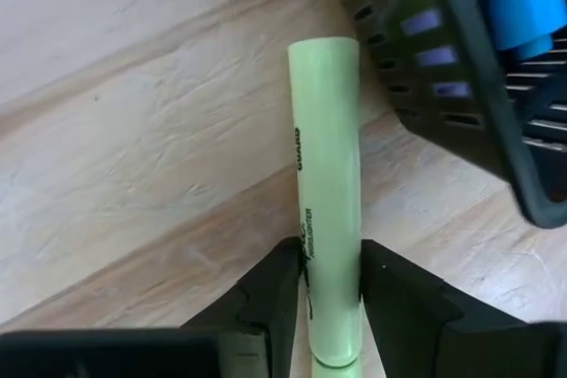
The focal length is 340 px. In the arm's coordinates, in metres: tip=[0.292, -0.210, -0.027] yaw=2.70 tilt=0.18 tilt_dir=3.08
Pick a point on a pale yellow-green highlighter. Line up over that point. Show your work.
Pale yellow-green highlighter: pixel (326, 147)
Going straight down, the gripper lands at: (323, 251)
Error right in the picture ≈ -0.004 m
Error up in the picture ≈ 0.036 m
Picture right, in the arm's axes = (cos(yaw), sin(yaw)) = (cos(2.70), sin(2.70)) = (-0.904, 0.427)
Picture up, in the arm's axes = (-sin(yaw), cos(yaw)) = (-0.427, -0.904)
Move = error right · picture right + error up · picture up = -0.004 · (-0.904, 0.427) + 0.036 · (-0.427, -0.904) = (-0.012, -0.034) m
Goal = tip + move = (0.292, -0.210) + (-0.012, -0.034) = (0.280, -0.244) m
Distance to move = √((-0.012)² + (-0.034)²) = 0.036 m
Lined up before the move (within 0.02 m)? 0.036 ≥ 0.02, so no
